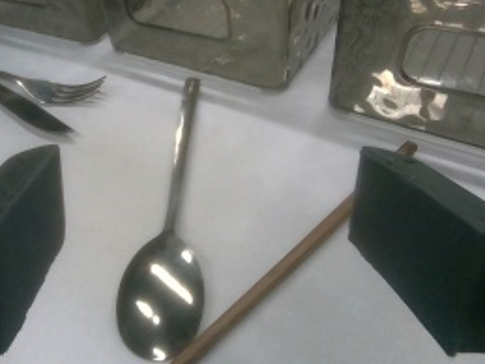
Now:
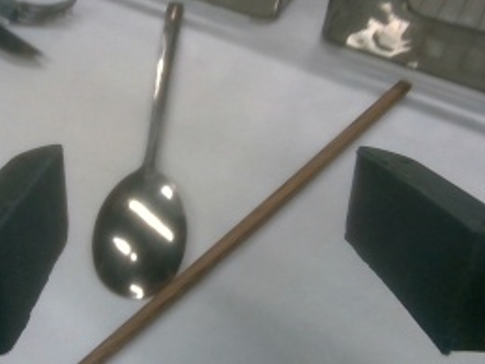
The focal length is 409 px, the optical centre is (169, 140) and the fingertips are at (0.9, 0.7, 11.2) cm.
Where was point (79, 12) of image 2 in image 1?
[106, 90]
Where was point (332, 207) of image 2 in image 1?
[344, 268]
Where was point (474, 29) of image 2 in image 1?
[474, 93]
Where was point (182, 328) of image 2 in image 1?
out of view
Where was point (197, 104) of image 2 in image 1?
[214, 171]
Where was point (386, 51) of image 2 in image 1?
[391, 115]
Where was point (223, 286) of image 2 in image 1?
[241, 347]
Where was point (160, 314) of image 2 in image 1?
out of view
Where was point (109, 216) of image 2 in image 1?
[132, 281]
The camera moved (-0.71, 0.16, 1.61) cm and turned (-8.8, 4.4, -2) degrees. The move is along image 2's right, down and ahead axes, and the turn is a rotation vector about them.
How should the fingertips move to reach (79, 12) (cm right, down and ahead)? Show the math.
Match in image 1: (106, 90)
Lens distortion: small
Corrected for the turn = (106, 90) rotated by (8.8, -4.4, 2) degrees = (74, 20)
Disparity in y = 20 − 12 = 8 px, too small to triangulate
Depth ≈ 26.5 cm
Right of the camera = (x − centre x) × depth ÷ focal length = (79 − 169) × 26.5 ÷ 409 = -5.8 cm
Down from the camera = (y − centre y) × depth ÷ focal length = (12 − 140) × 26.5 ÷ 409 = -8.3 cm
From the fingertips = (right, down, depth) − fingertips = (-5.8, -8.3, 26.5) − (0.9, 0.7, 11.2) = (-6.7, -9.0, 15.3) cm
Is that point where the fingertips would close? no
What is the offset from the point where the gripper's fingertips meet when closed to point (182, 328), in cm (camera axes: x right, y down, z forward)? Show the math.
Match in image 1: out of view, so can't triangulate
Depth ≈ 14.1 cm
Right of the camera = (x − centre x) × depth ÷ focal length = (182 − 169) × 14.1 ÷ 409 = 0.4 cm
Down from the camera = (y − centre y) × depth ÷ focal length = (328 − 140) × 14.1 ÷ 409 = 6.5 cm
From the fingertips = (right, down, depth) − fingertips = (0.4, 6.5, 14.1) − (0.9, 0.7, 11.2) = (-0.5, 5.8, 2.9) cm
Is that point where the fingertips would close? no
